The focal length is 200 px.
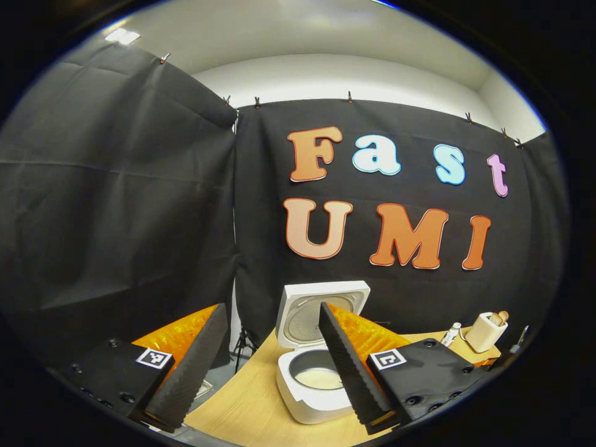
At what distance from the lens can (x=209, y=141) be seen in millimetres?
821

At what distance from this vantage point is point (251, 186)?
1002mm

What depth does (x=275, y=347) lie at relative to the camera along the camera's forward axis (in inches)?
25.24

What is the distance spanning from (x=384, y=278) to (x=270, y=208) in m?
0.682

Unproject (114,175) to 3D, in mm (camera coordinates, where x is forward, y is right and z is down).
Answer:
(388, -543, -168)

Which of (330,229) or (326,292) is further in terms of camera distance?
(330,229)

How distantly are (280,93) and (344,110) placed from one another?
409mm

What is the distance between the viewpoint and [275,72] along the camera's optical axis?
2.856 ft

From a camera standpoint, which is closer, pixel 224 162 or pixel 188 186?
pixel 188 186

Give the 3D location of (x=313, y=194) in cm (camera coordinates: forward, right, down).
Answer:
(90.4, 7.4, -15.0)

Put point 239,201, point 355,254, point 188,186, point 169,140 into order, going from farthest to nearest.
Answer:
point 239,201
point 355,254
point 188,186
point 169,140

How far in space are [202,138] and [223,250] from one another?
64.5cm

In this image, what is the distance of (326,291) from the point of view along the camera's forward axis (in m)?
0.440

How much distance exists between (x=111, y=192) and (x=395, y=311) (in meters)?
1.255

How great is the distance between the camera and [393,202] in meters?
0.812

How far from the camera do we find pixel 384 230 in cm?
82.0

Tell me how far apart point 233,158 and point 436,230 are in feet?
3.657

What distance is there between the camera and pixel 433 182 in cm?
76.2

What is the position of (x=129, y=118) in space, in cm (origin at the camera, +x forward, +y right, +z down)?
(38.2, -53.6, -39.9)

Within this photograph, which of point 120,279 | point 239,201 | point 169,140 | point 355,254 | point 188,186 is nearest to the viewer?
point 120,279

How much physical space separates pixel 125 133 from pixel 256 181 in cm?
69.6

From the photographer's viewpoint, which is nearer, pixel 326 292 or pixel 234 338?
pixel 326 292

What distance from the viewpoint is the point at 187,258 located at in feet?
2.356
